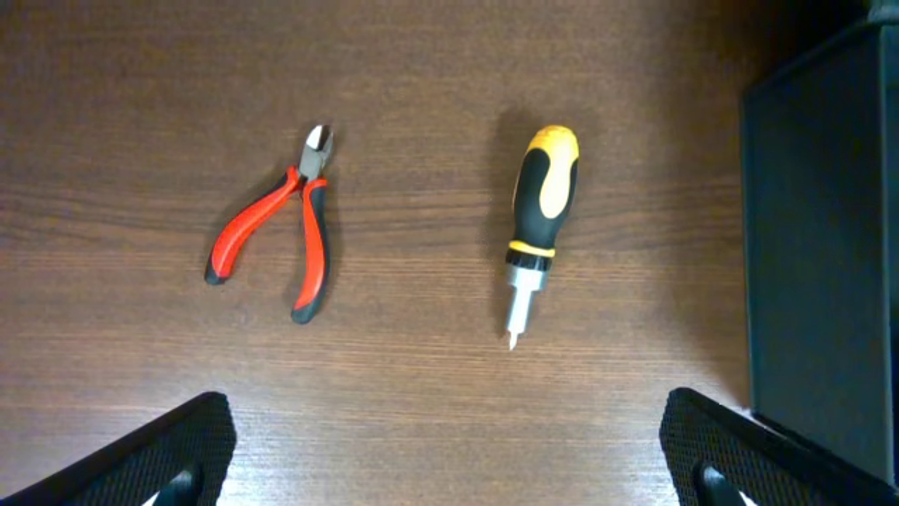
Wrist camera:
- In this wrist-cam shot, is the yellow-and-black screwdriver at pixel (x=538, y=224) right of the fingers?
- yes
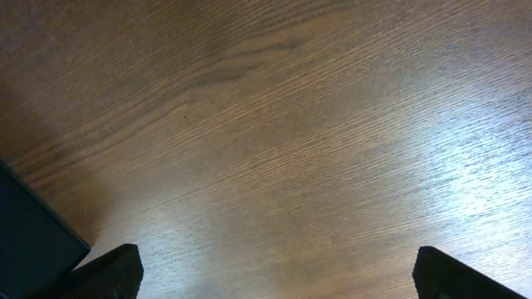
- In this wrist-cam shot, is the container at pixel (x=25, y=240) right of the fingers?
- no
